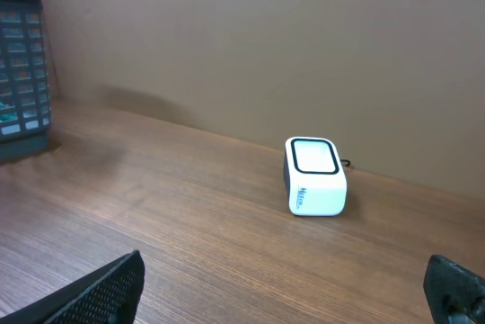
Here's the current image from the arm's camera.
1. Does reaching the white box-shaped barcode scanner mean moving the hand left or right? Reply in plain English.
Relative to the gripper, the white box-shaped barcode scanner is on the right.
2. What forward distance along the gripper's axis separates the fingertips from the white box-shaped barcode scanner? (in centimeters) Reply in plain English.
The forward distance from the fingertips along the approach axis to the white box-shaped barcode scanner is 32.7 centimetres.
